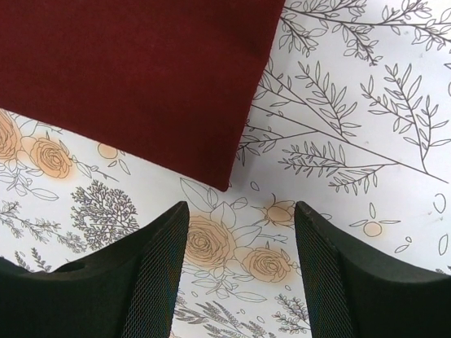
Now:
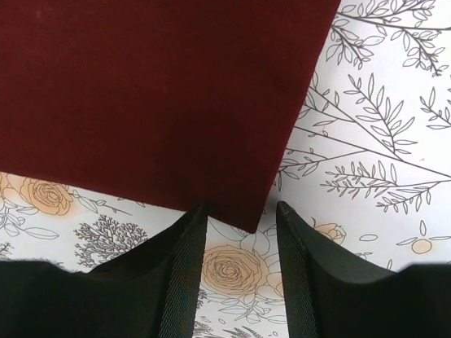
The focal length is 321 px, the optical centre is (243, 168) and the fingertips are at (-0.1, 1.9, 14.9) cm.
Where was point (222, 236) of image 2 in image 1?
[194, 207]
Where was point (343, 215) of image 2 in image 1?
[300, 193]
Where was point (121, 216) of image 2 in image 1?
[110, 182]
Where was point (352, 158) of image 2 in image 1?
[305, 138]
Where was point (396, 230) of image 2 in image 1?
[348, 211]
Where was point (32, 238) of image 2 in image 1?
[37, 198]
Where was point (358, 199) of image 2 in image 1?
[312, 178]
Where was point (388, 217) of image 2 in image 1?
[340, 197]
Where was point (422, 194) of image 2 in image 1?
[369, 176]
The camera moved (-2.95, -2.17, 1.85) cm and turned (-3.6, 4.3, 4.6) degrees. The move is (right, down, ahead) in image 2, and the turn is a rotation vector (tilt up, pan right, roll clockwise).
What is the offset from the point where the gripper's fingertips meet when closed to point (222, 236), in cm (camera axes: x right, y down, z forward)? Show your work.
In image 1: (194, 207)
Lens distortion: small
With the camera's turn undone = (194, 207) rotated by (3.6, -4.3, -4.6) degrees = (172, 192)
Disparity in x = 172 - 222 = -50 px
Pixels from centre = 172 - 243 = -71 px
Depth = (focal length * move right - pixels from centre * move ahead) / disparity = (321 * (-2.95) - (-71) * 1.85) / (-50) = (-946.95 - (-131.35)) / (-50) = -815.6 / (-50) = 16.3 cm
Right of the camera = (x - centre x) * depth / focal length = (222 - 243) * 16.3 / 321 = -1.1 cm
Down from the camera = (y - centre y) * depth / focal length = (236 - 168) * 16.3 / 321 = 3.5 cm
Offset = (right, down, depth) - fingertips = (-1.1, 3.5, 16.3) - (-0.1, 1.9, 14.9) = (-1.0, 1.6, 1.4) cm
Between the fingers? no
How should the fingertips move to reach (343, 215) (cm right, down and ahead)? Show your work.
In image 1: (300, 193)
Lens distortion: small
With the camera's turn undone = (300, 193) rotated by (3.6, -4.3, -4.6) degrees = (276, 169)
Disparity in x = 276 - 343 = -67 px
Pixels from centre = 276 - 243 = 33 px
Depth = (focal length * move right - pixels from centre * move ahead) / disparity = (321 * (-2.95) - 33 * 1.85) / (-67) = (-946.95 - 61.05) / (-67) = -1008 / (-67) = 15.0 cm
Right of the camera = (x - centre x) * depth / focal length = (343 - 243) * 15.0 / 321 = 4.7 cm
Down from the camera = (y - centre y) * depth / focal length = (215 - 168) * 15.0 / 321 = 2.2 cm
Offset = (right, down, depth) - fingertips = (4.7, 2.2, 15.0) - (-0.1, 1.9, 14.9) = (4.8, 0.3, 0.1) cm
Between the fingers? maybe
